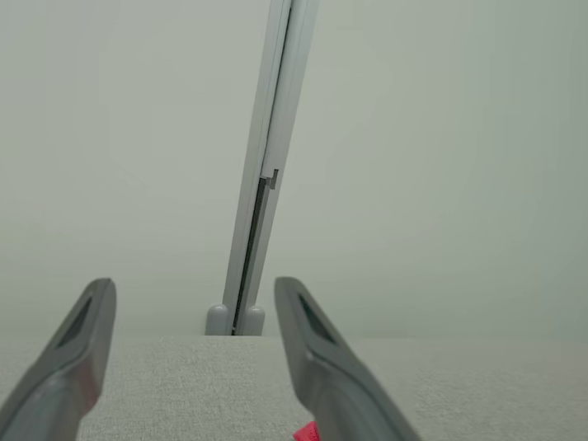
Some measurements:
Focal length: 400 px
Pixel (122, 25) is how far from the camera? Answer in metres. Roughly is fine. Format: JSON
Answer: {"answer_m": 0.56}
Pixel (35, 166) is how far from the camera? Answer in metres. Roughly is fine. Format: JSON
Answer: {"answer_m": 0.57}
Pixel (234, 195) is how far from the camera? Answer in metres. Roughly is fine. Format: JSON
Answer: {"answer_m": 0.70}
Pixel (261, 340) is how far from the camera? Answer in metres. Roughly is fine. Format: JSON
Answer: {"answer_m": 0.45}
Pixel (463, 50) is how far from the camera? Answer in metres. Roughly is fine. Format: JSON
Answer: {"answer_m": 0.76}
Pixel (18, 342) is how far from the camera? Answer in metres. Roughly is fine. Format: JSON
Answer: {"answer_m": 0.34}
